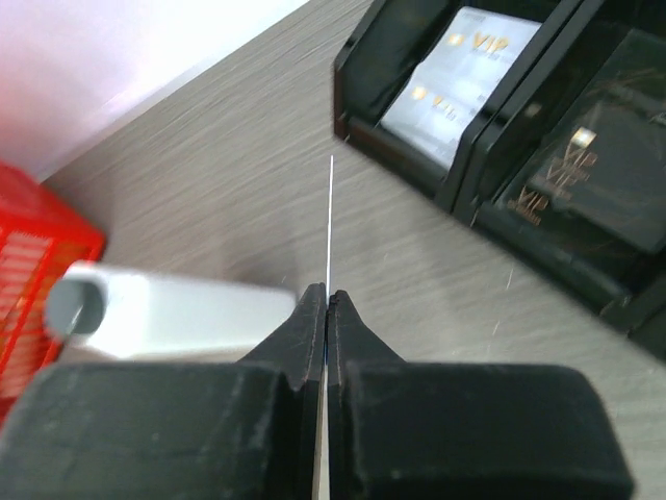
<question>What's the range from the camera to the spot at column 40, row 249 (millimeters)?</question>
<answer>429 millimeters</answer>
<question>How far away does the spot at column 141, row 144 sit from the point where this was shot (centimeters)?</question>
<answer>49.7 centimeters</answer>
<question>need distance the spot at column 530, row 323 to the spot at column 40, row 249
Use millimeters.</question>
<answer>474 millimeters</answer>
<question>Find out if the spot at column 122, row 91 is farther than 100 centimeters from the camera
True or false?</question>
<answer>false</answer>
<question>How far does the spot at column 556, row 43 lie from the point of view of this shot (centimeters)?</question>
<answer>21.4 centimeters</answer>
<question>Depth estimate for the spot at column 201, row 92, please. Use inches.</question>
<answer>18.1 inches</answer>
